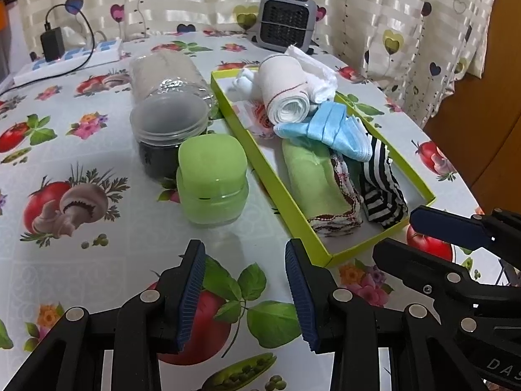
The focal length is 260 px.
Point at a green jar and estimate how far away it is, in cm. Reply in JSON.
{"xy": [212, 185], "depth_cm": 16.9}
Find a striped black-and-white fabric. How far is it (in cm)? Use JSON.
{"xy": [384, 206], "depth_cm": 20.9}
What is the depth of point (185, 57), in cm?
30.2
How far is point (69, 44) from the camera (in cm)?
45.8
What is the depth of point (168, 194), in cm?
22.8
